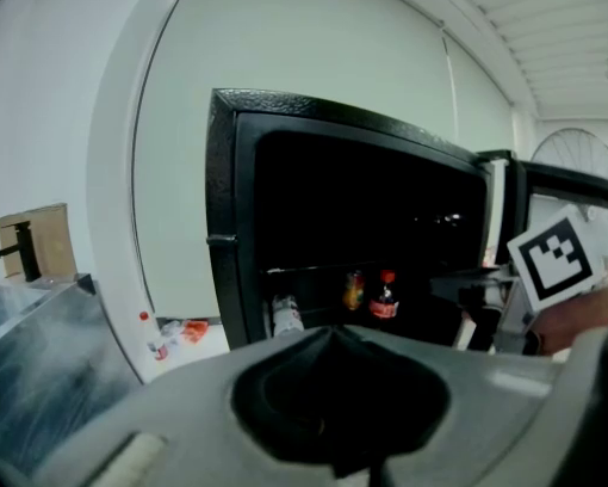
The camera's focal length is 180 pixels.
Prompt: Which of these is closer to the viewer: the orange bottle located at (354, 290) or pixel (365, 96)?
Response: orange bottle located at (354, 290)

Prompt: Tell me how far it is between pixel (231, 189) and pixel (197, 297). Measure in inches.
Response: 31.7

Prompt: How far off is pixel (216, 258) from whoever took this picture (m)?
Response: 0.136

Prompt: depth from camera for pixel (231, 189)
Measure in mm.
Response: 127

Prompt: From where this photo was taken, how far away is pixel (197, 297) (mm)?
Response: 749

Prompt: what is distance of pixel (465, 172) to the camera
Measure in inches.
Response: 7.2

